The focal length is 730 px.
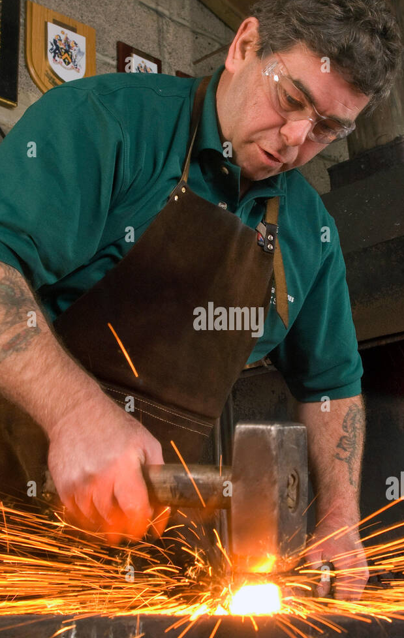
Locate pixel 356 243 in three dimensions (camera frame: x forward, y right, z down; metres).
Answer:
(2.38, 0.51, -0.25)

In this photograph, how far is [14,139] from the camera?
3.81 ft

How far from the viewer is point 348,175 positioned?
2.69 m

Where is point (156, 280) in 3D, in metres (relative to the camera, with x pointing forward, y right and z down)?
(1.36, -0.08, -0.07)

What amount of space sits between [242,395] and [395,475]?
65 cm

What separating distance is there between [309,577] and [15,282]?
709 millimetres

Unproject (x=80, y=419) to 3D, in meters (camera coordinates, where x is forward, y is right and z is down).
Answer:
(0.91, -0.15, 0.13)

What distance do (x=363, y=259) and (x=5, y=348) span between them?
1416mm

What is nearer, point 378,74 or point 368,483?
point 378,74

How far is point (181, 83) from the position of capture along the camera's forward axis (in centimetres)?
148

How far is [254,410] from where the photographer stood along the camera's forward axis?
2594mm

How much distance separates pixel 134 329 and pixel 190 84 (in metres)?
0.53

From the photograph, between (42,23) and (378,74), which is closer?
(378,74)

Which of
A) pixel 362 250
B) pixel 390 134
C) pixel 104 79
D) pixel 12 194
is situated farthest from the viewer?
pixel 390 134

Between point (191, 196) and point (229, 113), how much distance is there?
192 millimetres

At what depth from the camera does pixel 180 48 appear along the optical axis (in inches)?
128

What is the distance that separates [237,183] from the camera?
145 centimetres

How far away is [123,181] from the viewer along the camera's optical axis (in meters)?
1.29

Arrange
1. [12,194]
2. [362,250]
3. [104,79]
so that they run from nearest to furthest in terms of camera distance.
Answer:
1. [12,194]
2. [104,79]
3. [362,250]

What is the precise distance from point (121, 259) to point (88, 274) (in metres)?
0.07

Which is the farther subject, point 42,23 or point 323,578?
point 42,23

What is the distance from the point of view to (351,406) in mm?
1670

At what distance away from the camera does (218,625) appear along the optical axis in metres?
0.69
